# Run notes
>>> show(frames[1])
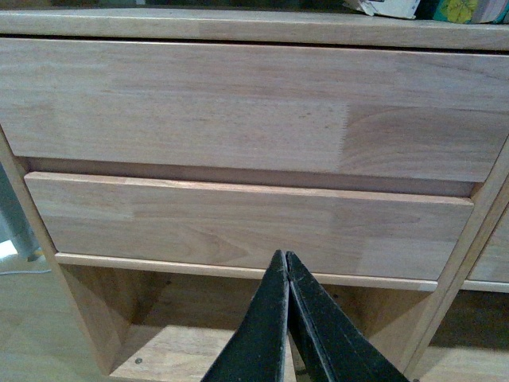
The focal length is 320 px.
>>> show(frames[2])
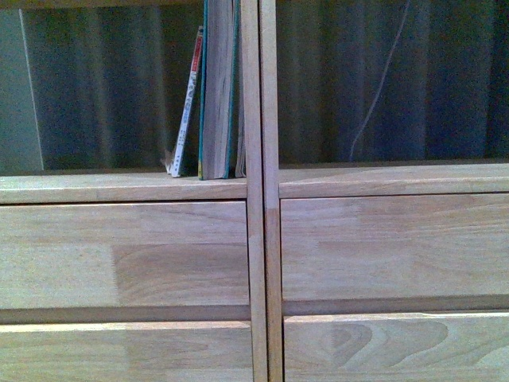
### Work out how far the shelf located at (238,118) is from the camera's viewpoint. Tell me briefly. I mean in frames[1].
328 millimetres.

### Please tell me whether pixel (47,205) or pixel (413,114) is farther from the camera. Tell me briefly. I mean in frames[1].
Pixel (47,205) sits farther back.

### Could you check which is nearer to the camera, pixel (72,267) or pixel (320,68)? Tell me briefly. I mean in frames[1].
Pixel (320,68) is nearer the lens.

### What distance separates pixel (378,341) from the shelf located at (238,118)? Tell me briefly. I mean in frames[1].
My estimate is 576 millimetres.

